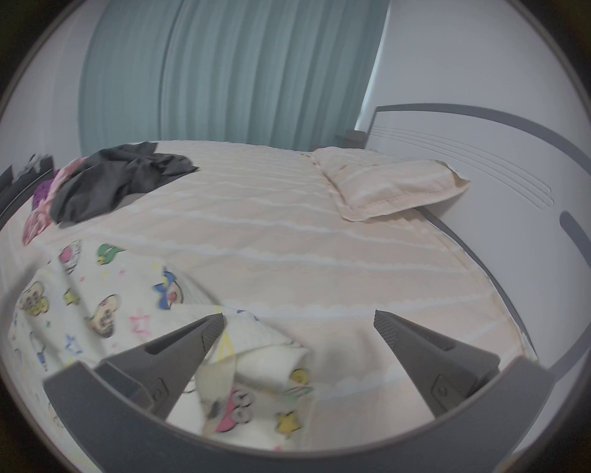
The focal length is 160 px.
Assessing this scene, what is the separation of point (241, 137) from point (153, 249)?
4.493 feet

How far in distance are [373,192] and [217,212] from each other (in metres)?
0.353

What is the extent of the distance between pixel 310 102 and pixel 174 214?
1.414 meters

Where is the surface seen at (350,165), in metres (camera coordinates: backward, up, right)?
(-0.464, 0.225, 0.174)

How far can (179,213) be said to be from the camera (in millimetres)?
241

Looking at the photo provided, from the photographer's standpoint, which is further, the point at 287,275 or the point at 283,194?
the point at 283,194

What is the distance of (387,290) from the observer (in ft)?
0.649

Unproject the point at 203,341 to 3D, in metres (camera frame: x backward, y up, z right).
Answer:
(-0.066, -0.054, -0.047)

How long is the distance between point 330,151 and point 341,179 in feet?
1.212

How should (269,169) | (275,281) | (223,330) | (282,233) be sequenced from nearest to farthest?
(223,330) → (275,281) → (282,233) → (269,169)

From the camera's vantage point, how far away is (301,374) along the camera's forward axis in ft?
0.344

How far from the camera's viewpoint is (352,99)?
1.067 metres

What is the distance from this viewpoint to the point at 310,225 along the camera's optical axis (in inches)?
11.31

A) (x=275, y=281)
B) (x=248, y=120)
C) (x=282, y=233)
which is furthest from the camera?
(x=248, y=120)

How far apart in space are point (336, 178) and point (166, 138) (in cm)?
162.4

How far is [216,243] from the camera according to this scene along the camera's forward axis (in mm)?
207

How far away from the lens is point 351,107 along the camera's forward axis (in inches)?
44.13

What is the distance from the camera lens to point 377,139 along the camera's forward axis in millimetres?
829

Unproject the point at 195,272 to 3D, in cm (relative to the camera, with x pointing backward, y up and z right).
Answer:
(-16.3, -4.0, -11.5)

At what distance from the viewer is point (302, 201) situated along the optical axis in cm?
36.0

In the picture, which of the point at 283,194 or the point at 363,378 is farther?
the point at 283,194

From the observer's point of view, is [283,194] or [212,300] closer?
[212,300]

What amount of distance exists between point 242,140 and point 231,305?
4.748 ft
